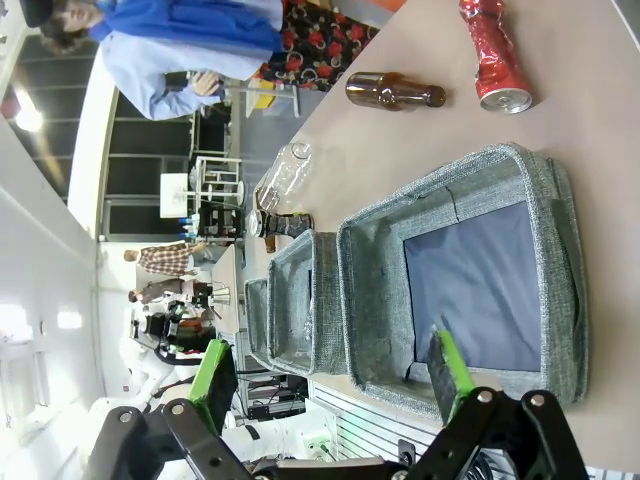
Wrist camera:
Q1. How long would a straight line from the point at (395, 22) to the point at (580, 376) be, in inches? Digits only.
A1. 20.5

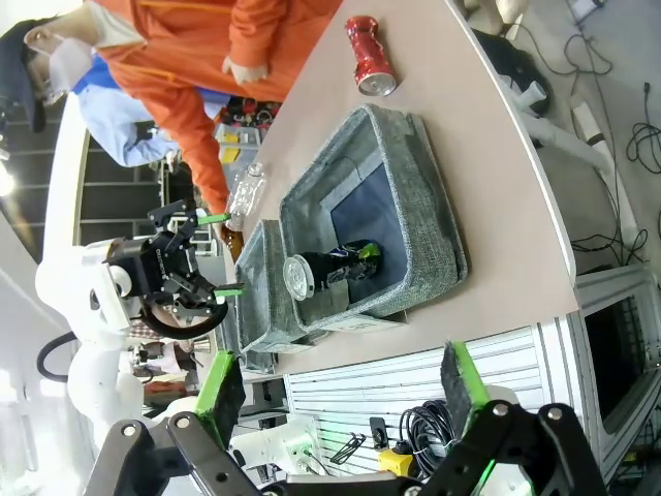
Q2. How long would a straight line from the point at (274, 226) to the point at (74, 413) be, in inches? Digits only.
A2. 201.4

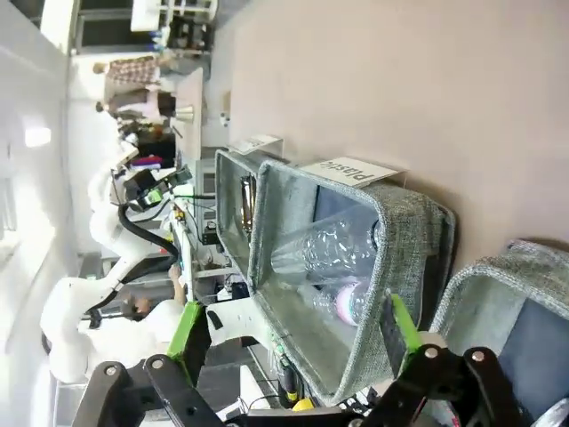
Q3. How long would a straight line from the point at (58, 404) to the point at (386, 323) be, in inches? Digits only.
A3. 144.1

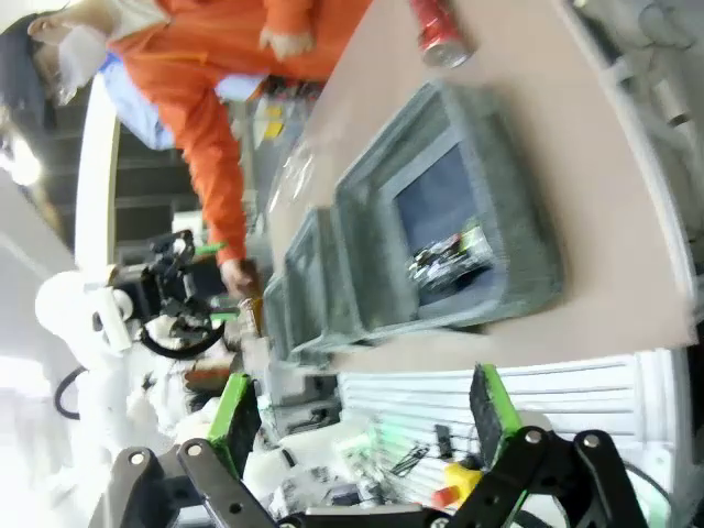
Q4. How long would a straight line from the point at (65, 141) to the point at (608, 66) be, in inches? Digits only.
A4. 283.6

